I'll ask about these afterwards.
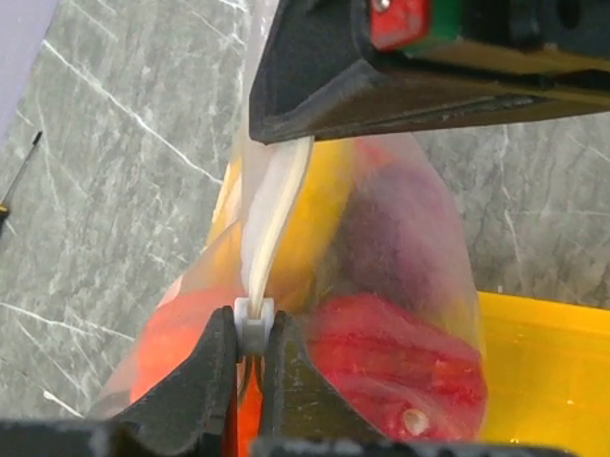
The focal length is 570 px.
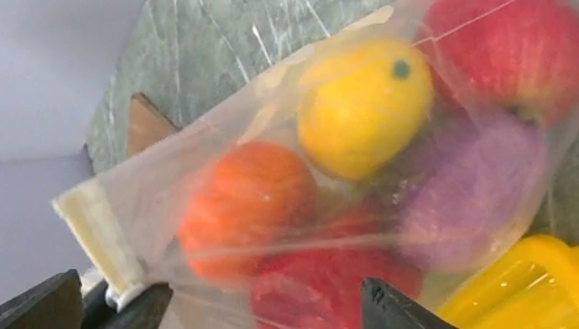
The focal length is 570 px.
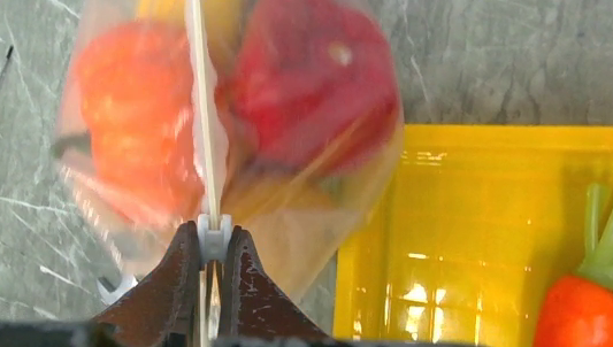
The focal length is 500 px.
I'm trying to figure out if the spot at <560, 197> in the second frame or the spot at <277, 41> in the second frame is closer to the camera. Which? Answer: spot at <560, 197> in the second frame
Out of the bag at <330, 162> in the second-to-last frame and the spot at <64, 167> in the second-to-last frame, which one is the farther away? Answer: spot at <64, 167> in the second-to-last frame
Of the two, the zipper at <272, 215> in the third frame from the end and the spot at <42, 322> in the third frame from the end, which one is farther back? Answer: spot at <42, 322> in the third frame from the end
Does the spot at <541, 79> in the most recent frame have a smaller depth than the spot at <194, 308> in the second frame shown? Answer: no
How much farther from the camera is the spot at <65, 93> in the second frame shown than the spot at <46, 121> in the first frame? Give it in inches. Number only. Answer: 12.3
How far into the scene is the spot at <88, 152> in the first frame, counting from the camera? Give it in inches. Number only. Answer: 18.8
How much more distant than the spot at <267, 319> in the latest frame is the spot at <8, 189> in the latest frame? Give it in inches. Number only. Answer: 15.2
